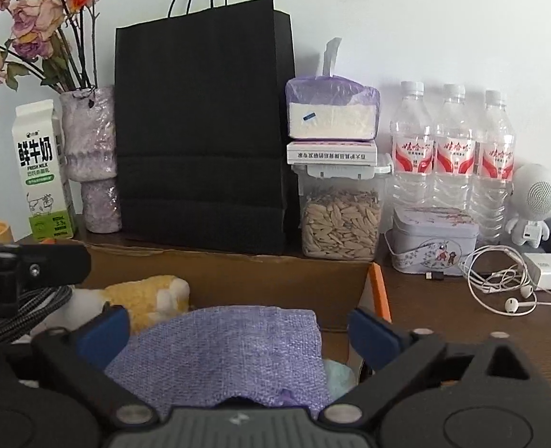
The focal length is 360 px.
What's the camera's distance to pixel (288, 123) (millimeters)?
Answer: 388 mm
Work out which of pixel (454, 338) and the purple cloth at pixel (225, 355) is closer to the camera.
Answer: the purple cloth at pixel (225, 355)
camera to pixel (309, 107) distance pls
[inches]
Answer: 15 in
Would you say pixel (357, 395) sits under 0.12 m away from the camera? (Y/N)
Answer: Y
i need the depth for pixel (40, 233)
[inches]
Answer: 20 in
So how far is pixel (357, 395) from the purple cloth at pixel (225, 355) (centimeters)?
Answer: 11 cm
